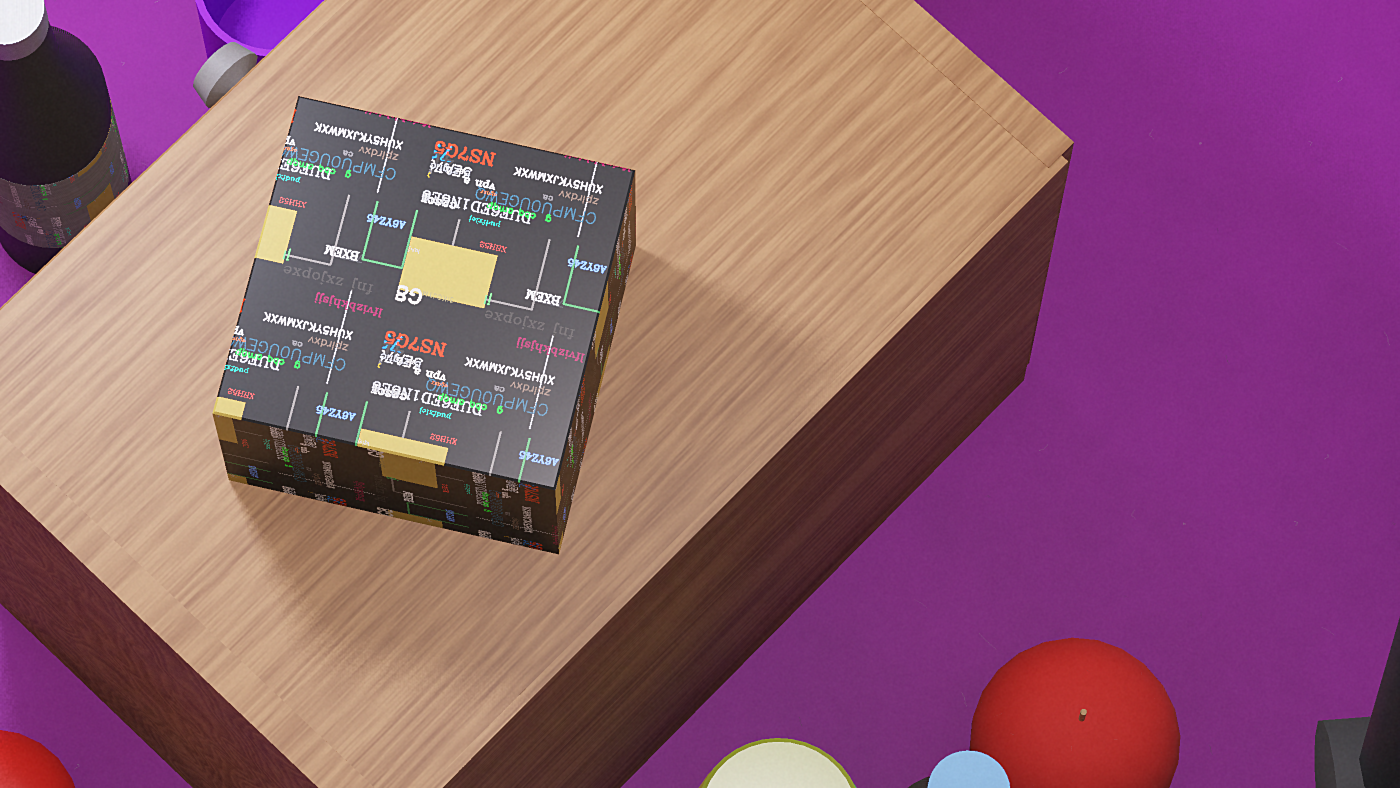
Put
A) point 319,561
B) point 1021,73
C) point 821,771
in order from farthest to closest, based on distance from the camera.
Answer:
point 1021,73, point 821,771, point 319,561

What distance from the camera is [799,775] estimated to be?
218.2cm

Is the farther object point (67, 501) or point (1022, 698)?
point (1022, 698)

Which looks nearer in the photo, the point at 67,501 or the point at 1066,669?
the point at 67,501

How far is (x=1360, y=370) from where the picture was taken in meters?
2.35

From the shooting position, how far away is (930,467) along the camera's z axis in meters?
2.32

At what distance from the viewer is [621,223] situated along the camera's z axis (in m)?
2.00

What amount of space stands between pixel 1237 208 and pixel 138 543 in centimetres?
55.1

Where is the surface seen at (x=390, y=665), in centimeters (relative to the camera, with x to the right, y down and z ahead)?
(-11.1, 9.7, 203.4)

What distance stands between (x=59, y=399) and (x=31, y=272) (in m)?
0.30

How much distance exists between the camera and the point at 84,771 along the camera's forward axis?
7.522ft

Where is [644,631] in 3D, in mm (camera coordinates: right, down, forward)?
(-21, 88, 2104)

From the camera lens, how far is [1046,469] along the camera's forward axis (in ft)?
7.66

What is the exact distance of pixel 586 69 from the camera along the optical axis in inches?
82.86

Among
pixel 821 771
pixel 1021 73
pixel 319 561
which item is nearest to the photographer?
pixel 319 561

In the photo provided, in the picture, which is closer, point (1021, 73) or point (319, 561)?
point (319, 561)

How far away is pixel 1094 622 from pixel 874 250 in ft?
0.95

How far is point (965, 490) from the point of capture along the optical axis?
7.649 ft

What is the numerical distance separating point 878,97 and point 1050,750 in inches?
11.25

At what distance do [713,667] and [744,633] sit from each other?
0.02m

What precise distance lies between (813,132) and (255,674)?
289 mm

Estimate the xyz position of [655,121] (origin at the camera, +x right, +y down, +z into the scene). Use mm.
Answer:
(-16, -101, 2099)

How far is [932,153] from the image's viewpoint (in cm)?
209.5
